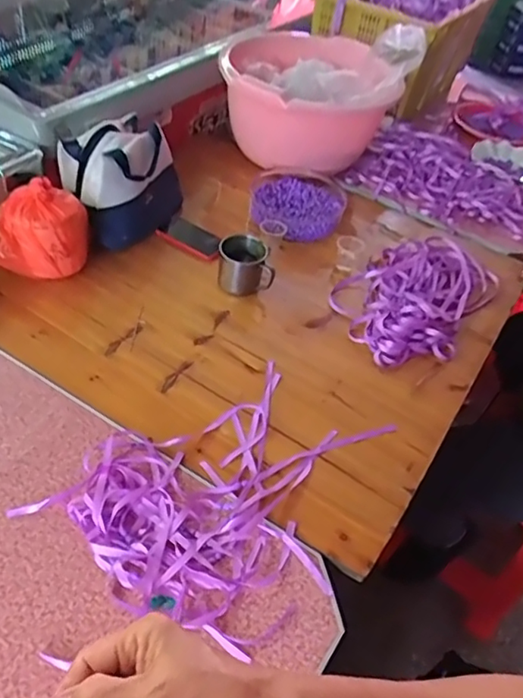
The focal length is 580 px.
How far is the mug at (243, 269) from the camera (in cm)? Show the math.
Opposite edges: (246, 234), (246, 296)
True size ≈ 11.3 cm
Size in the image = 296 - 234 = 62 px
Depth = focal length × true size / size in the image = 580 × 11.3 / 62 = 105.7 cm
